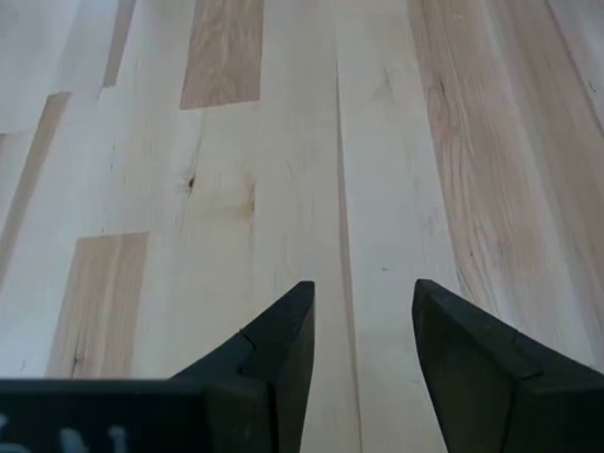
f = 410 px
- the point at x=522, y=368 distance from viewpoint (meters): 0.06
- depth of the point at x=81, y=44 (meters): 0.28
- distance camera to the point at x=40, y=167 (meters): 0.23
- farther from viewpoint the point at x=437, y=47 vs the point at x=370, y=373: point at x=437, y=47
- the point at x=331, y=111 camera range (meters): 0.21
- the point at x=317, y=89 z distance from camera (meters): 0.22
